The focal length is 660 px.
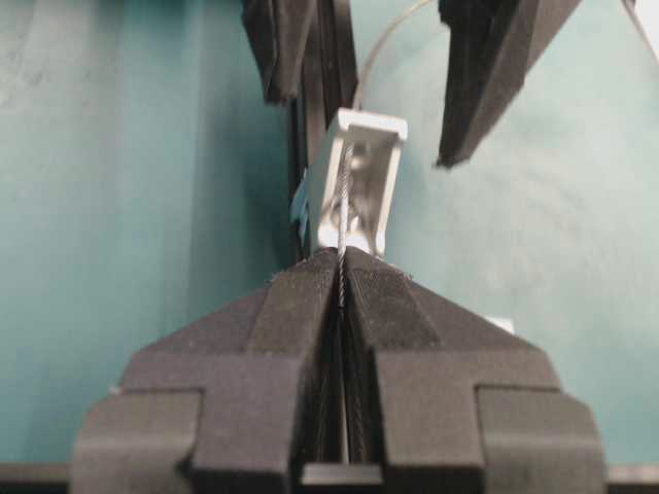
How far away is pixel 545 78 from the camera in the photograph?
0.309 metres

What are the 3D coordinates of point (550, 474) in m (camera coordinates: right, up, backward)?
(0.024, -0.024, -0.068)

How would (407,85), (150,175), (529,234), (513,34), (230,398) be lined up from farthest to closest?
(407,85) > (529,234) > (150,175) > (513,34) > (230,398)

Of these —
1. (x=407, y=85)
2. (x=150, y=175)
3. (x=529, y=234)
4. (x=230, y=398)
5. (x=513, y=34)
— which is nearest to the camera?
(x=230, y=398)

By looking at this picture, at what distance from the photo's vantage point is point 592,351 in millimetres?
231

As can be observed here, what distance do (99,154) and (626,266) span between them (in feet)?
0.665

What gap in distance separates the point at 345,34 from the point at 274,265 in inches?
3.22

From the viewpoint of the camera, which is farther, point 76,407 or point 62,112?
point 62,112

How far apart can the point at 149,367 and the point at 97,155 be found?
138 mm

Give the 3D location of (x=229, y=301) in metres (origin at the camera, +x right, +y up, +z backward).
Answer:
(-0.027, -0.018, -0.199)

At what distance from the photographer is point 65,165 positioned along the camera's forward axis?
0.205m

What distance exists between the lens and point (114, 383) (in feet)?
0.573

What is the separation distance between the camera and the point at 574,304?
0.241 metres

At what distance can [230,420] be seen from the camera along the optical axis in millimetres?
76

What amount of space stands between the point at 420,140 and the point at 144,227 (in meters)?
0.117

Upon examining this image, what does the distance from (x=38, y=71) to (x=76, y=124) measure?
25 millimetres

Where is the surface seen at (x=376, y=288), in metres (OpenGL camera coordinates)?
(0.011, -0.009, -0.128)

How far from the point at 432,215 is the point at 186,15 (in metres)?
0.124

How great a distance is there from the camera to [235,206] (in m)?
0.217

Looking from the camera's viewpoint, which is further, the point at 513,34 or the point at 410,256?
the point at 410,256

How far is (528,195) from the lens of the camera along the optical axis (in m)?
0.264

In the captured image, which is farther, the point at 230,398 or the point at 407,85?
the point at 407,85

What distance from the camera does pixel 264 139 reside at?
23.6cm
